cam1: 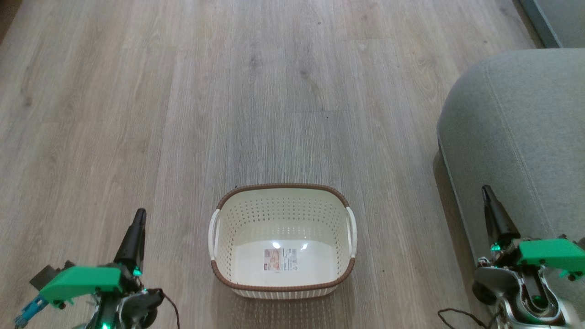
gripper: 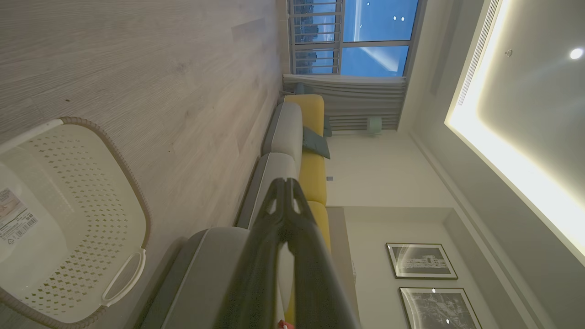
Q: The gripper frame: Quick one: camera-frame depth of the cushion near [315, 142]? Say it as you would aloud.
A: three hundred seventeen centimetres
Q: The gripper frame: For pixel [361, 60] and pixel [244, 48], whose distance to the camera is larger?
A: pixel [361, 60]
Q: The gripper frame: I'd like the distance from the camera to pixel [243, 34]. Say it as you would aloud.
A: one hundred sixty-five centimetres
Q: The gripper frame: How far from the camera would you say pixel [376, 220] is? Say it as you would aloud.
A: two hundred ninety-five centimetres
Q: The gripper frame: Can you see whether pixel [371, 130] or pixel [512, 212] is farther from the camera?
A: pixel [371, 130]
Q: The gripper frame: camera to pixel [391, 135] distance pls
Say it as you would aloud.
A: four hundred twenty-three centimetres
